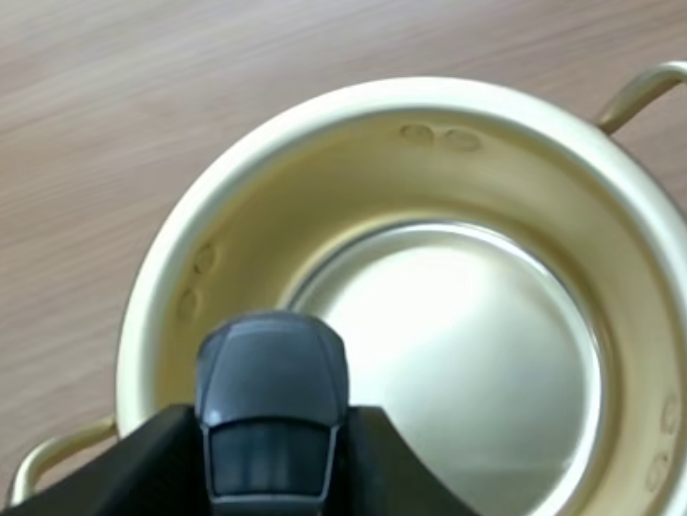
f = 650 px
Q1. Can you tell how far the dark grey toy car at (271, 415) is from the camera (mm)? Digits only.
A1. 105

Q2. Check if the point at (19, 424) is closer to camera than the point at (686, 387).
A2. no

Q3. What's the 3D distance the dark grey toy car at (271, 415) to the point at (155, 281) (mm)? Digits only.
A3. 105

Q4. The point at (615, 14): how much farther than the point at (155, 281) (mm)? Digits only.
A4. 60

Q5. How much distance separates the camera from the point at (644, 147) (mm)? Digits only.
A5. 240

